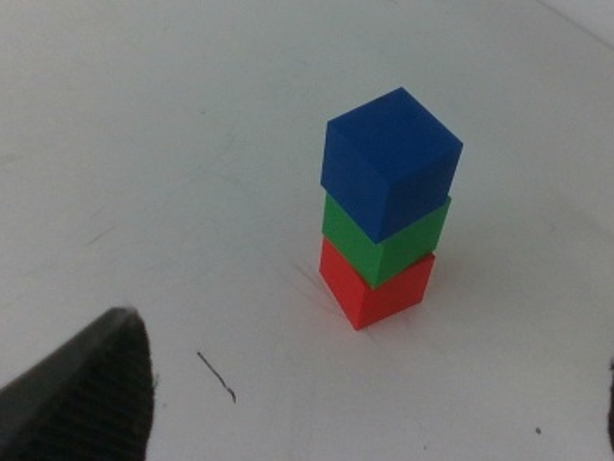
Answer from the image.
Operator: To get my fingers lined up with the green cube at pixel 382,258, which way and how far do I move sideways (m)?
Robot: Right by 0.014 m
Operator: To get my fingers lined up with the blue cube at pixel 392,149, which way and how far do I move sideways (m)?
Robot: Right by 0.017 m
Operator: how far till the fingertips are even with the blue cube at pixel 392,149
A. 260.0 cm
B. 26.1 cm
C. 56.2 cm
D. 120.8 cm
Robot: B.
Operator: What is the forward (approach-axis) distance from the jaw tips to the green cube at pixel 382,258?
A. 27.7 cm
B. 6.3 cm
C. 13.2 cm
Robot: A.
